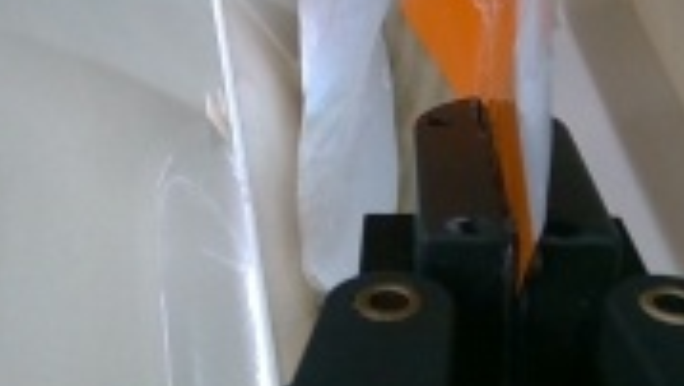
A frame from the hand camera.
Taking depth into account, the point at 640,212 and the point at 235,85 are 4.2 in apart.
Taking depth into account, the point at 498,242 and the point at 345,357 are 0.8 in apart.
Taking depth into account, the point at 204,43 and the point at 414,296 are 6.7 in apart.
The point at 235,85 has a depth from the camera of 7.4 in.
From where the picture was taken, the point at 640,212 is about 8.2 in away.
